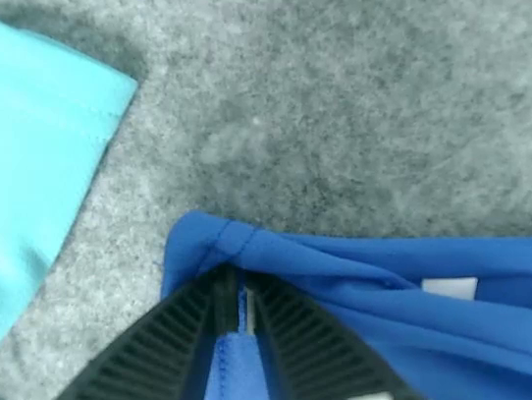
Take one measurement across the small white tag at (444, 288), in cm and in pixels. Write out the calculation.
True size ≈ 1.4 cm
Endpoints: (422, 288), (476, 288)
Size in pixels = 476 - 422 = 54 px
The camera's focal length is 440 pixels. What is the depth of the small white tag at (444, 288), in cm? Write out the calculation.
Depth = focal length × true size / size in pixels = 440 × 1.4 / 54 = 11.4 cm
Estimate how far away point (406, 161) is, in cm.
12.0
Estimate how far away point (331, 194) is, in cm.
12.2
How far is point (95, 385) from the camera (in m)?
0.083
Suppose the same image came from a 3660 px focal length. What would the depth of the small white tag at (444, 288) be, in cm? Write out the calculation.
Depth = focal length × true size / size in pixels = 3660 × 1.4 / 54 = 94.9 cm
